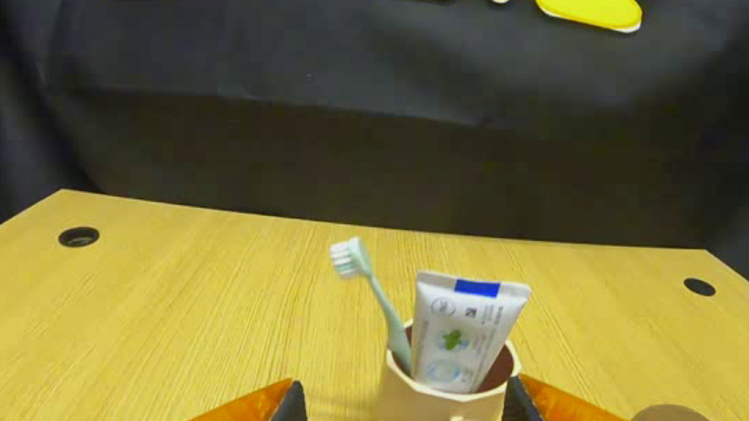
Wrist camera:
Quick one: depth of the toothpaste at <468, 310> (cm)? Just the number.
16.8

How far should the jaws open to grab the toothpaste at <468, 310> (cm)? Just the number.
3.9

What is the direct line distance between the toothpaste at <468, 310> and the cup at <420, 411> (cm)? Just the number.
7.1

